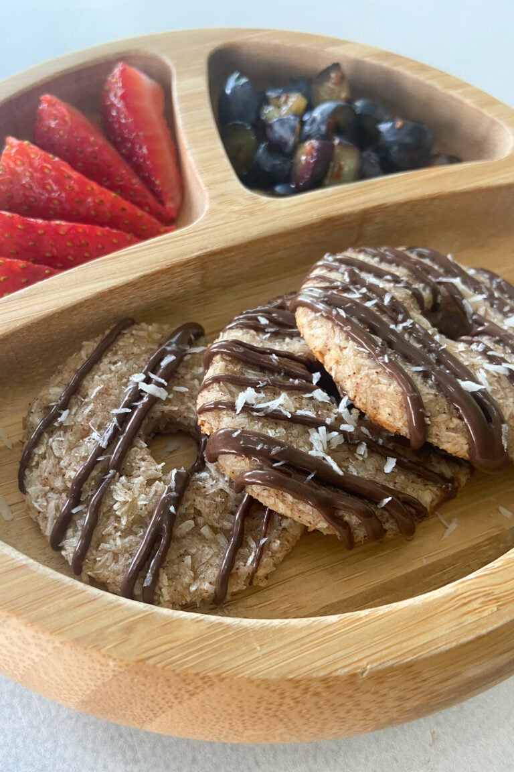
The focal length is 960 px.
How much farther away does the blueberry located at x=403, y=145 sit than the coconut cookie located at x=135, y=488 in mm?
Approximately 55 mm
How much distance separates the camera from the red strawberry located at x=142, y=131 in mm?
Approximately 245 mm
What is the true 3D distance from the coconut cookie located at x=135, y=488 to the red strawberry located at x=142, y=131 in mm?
Approximately 102 mm
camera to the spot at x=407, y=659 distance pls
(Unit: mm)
Approximately 156 mm
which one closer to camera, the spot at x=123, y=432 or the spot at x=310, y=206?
The spot at x=123, y=432
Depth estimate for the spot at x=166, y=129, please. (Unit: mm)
Approximately 251 mm
